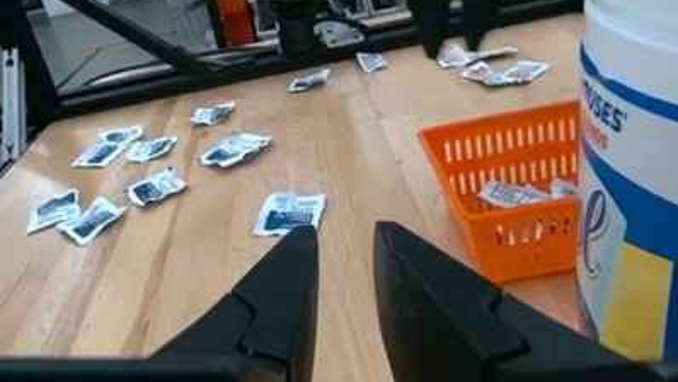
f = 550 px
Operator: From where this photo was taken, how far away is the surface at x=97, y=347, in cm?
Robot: 33.1 cm
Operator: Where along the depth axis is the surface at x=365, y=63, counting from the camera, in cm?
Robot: 68.5 cm
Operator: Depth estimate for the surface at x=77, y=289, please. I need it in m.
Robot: 0.384 m
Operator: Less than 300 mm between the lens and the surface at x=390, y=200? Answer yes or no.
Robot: no
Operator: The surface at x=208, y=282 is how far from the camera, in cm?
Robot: 36.8 cm
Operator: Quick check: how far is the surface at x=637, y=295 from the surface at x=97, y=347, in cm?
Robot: 30.2 cm
